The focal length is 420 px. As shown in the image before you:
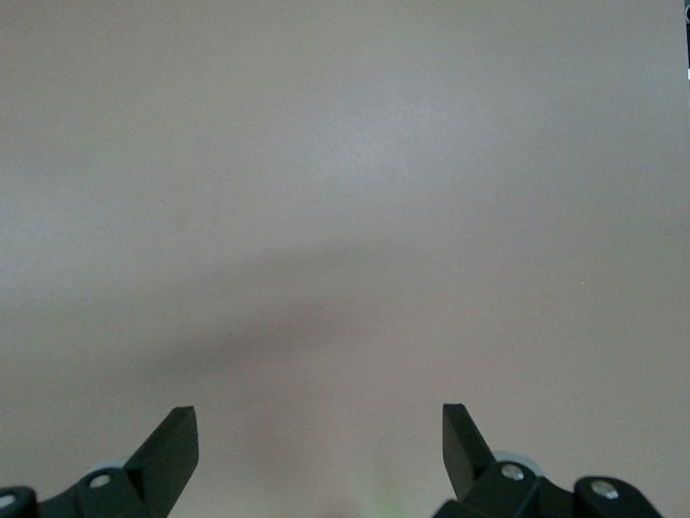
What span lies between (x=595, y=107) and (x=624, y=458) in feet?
1.889

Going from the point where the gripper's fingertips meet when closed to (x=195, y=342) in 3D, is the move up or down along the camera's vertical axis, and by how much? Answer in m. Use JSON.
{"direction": "down", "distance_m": 0.067}

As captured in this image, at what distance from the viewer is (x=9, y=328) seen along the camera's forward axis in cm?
62.8

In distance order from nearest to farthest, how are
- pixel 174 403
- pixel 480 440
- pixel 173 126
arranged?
pixel 480 440
pixel 173 126
pixel 174 403

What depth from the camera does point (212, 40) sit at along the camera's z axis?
0.574m

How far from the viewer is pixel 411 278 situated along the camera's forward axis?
25.11 inches

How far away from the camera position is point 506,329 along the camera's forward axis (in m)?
0.656

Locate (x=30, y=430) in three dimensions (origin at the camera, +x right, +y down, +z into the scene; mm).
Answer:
(-502, 268, 655)

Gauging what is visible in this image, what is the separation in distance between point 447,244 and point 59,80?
0.599m

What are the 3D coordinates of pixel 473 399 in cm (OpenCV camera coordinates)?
(20.4, 22.5, 67.3)

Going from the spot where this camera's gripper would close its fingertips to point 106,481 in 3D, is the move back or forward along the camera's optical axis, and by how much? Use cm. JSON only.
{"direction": "back", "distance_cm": 5.9}

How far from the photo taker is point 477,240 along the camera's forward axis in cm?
63.2

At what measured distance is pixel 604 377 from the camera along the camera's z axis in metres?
0.674

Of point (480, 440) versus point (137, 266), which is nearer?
point (480, 440)

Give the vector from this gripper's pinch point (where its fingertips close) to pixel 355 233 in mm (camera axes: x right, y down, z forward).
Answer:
(22, -100, 460)

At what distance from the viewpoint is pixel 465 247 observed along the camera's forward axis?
24.91 inches

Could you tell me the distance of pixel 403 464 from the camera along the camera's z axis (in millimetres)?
687

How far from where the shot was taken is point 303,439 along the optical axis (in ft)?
2.212

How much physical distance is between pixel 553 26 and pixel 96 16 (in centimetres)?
63.5

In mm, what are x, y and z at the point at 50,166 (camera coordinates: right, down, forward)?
(-427, -135, 592)

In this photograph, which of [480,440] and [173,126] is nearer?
[480,440]

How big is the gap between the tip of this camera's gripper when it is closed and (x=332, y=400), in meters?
0.527

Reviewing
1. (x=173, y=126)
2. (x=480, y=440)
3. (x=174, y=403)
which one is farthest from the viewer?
(x=174, y=403)

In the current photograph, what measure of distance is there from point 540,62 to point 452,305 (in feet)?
1.236

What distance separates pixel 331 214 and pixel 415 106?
0.196 m

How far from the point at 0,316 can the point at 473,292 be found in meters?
0.721

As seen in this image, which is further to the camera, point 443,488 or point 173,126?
point 443,488
